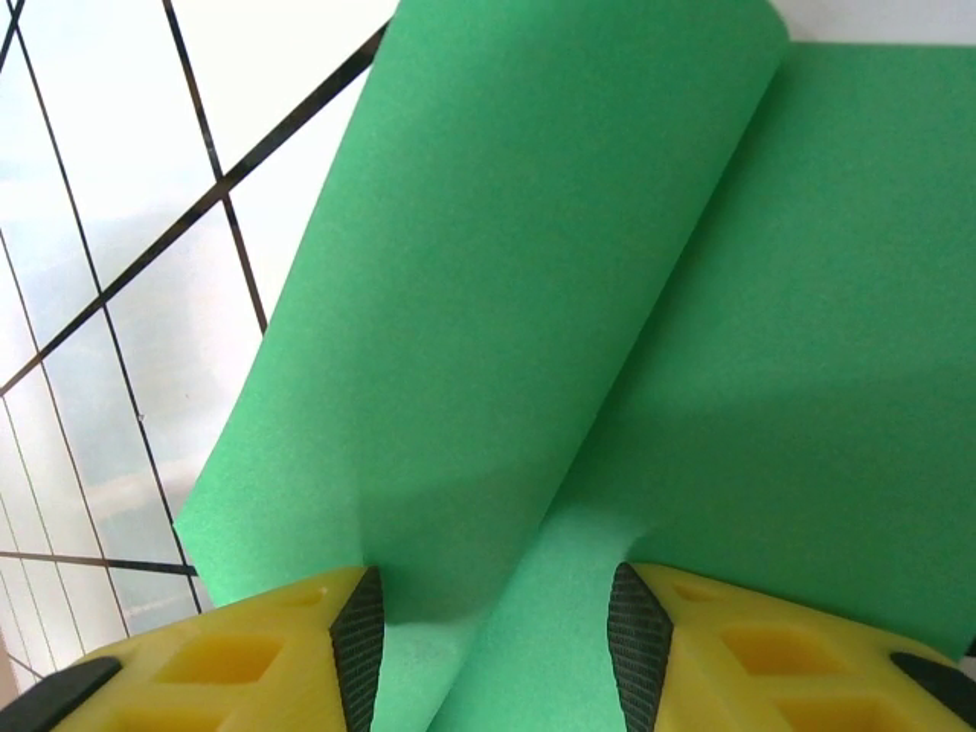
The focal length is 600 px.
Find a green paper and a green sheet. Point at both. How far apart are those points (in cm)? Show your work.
Green paper: at (537, 148), depth ≈ 7.5 cm
Green sheet: at (778, 446), depth ≈ 7.3 cm
Gap in the image plane ≈ 4.7 cm
Depth gap = 7.5 - 7.3 = 0.2 cm
Straight-line distance = √(gap in the image plane² + depth gap²) = √(4.7² + 0.2²) = 4.7 cm
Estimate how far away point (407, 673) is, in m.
0.100
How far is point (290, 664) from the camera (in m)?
0.062
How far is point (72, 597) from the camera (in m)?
0.339
